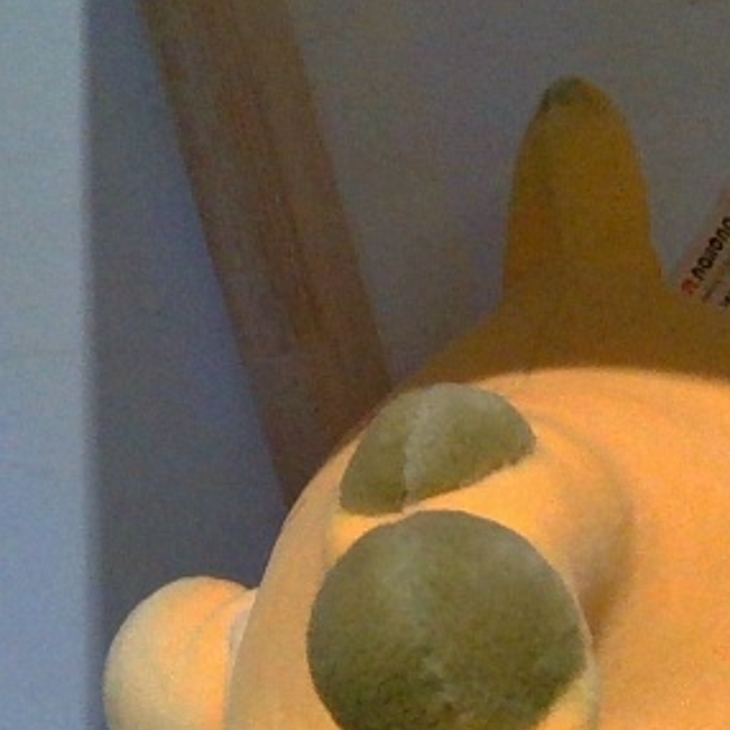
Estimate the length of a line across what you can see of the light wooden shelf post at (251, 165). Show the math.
Real span ≈ 4.0 cm
Opposite edges: (192, 183), (325, 145)
Span in the image = sqrt((325 - 192)^2 + (183 - 145)^2) = 138 px
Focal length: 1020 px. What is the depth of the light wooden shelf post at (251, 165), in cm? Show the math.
Depth = focal length * real span / span in the image = 1020 * 4.0 / 138 = 29.6 cm
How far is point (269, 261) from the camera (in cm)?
29.1
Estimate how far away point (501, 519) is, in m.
0.09
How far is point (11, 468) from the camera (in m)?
0.41
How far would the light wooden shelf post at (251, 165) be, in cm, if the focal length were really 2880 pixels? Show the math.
Depth = focal length * real span / span in the image = 2880 * 4.0 / 138 = 83.5 cm
